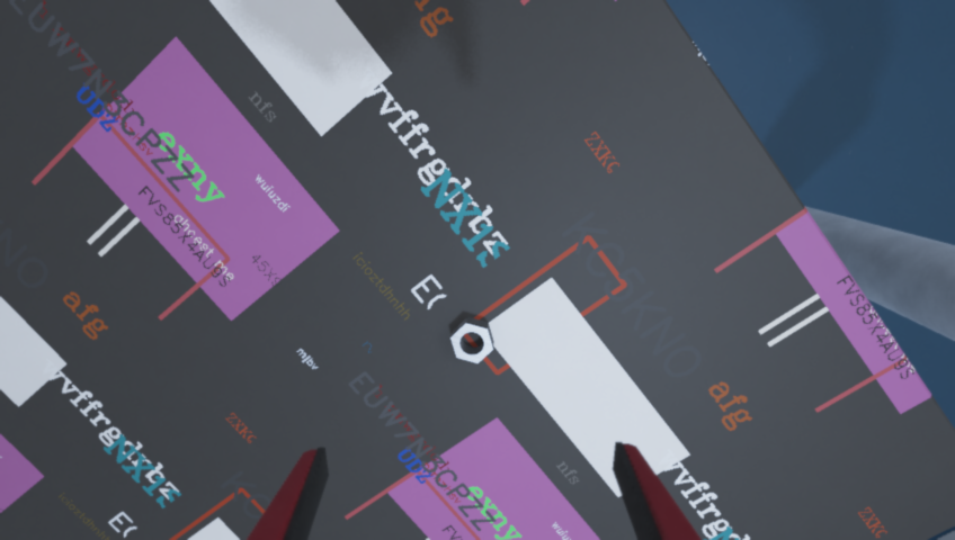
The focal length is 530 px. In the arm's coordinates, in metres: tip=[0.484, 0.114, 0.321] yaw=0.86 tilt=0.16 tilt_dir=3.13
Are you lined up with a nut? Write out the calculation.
Nut: pixel (467, 350)
Spot straight below the gripper: (505, 241)
Gap right in the image ≈ -0.025 m
Gap up in the image ≈ -0.075 m
Image right, in the arm's axes = (cos(yaw), sin(yaw)) = (cos(0.86), sin(0.86)) = (0.652, 0.758)
Image up, in the arm's axes = (-sin(yaw), cos(yaw)) = (-0.758, 0.652)
Move = gap right × image right + gap up × image up = -0.025 × (0.652, 0.758) + (-0.075) × (-0.758, 0.652) = (0.041, -0.068) m
New position = tip + move = (0.484, 0.114) + (0.041, -0.068) = (0.525, 0.046) m
Length of the move = √(0.041² + (-0.068)²) = 0.079 m
Lined up (within 0.02 m)? 0.079 ≥ 0.02, so no
